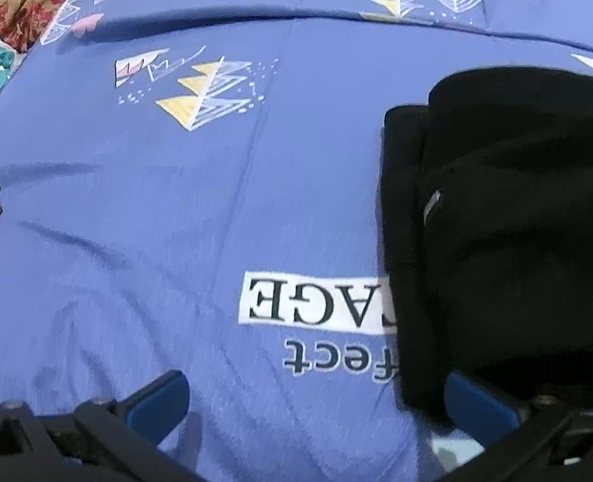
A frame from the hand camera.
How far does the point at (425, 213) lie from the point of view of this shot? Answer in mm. 191 millimeters.
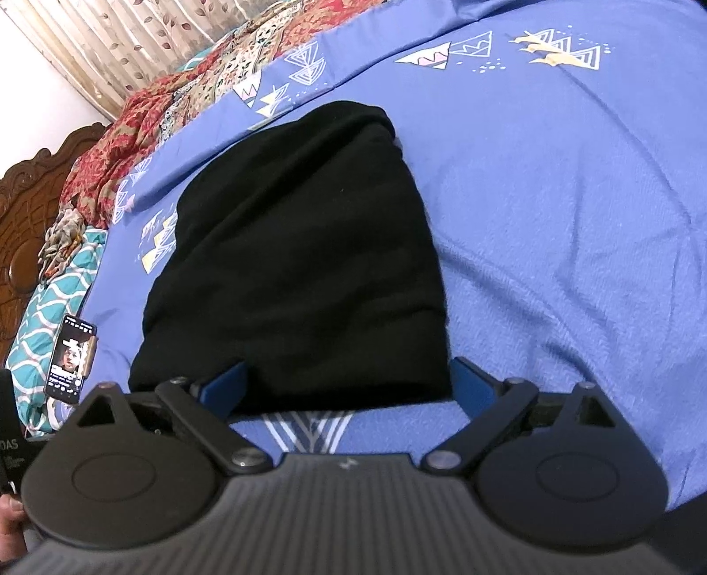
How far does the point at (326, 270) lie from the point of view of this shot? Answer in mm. 168 millimeters.
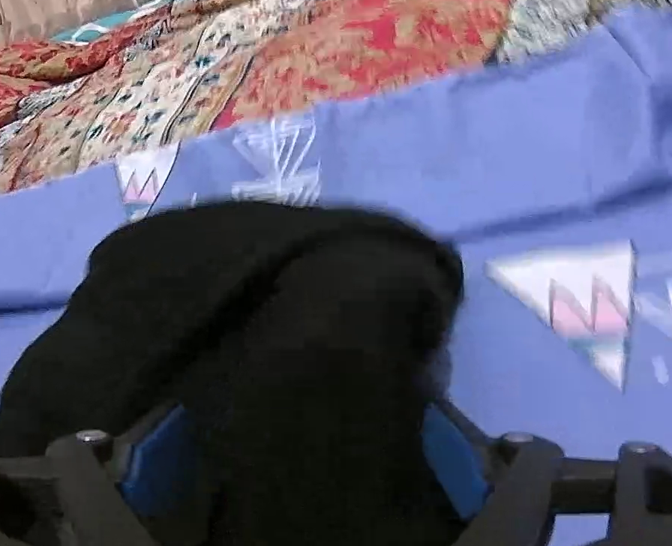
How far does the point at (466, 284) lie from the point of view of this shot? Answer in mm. 312 millimeters.
